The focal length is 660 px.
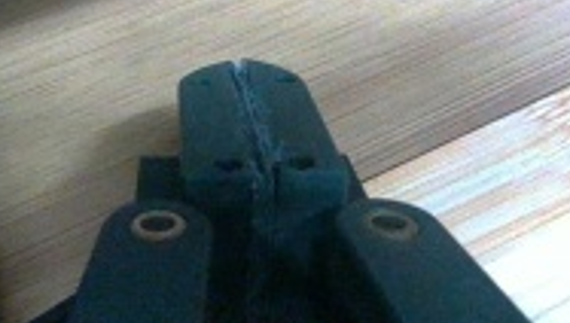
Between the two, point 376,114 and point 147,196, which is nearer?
point 147,196

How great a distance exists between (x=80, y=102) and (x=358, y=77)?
52 millimetres

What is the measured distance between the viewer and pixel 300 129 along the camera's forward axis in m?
0.085

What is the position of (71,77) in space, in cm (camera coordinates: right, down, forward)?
(-4.0, -1.6, 11.9)

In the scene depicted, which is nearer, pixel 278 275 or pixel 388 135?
pixel 278 275

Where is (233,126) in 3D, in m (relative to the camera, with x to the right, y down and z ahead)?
(-0.007, -0.005, 0.085)

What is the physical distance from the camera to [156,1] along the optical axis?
0.130 metres

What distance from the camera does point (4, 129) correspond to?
11.3cm

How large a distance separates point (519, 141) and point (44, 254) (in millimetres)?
83

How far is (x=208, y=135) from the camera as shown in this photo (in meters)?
0.083

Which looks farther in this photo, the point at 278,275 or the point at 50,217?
the point at 50,217

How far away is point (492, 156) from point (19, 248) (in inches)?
3.18

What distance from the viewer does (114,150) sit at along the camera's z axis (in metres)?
0.113

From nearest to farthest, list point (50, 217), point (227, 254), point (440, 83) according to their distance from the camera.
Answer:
point (227, 254) → point (50, 217) → point (440, 83)

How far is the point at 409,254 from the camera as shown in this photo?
0.070 meters

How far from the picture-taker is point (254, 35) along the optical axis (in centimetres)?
12.8

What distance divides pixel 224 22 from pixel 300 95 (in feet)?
0.143

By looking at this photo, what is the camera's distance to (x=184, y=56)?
124mm

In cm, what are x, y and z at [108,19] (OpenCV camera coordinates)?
(-3.5, -2.8, 12.7)

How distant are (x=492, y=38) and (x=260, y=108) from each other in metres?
0.064

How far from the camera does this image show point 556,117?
0.125 m

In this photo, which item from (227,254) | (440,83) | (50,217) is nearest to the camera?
(227,254)
